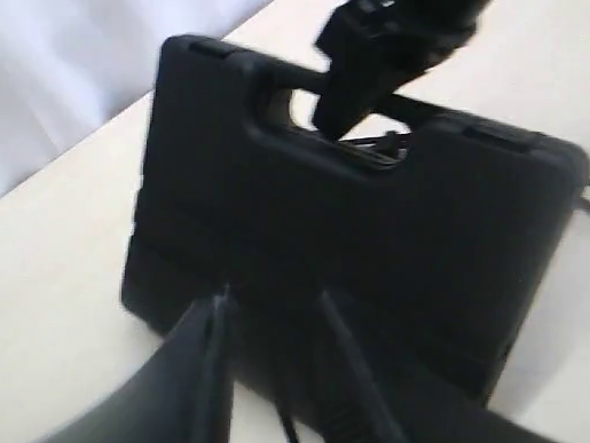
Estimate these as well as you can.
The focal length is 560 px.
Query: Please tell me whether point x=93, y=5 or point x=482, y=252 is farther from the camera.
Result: Point x=93, y=5.
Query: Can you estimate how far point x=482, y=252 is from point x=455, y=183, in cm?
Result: 4 cm.
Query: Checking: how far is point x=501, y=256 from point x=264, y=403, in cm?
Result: 22 cm.
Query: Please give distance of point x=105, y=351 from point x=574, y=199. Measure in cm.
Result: 37 cm.
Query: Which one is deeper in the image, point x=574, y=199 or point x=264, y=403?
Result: Point x=264, y=403.
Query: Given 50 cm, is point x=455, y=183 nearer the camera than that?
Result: Yes.
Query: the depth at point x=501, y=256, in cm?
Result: 28 cm.
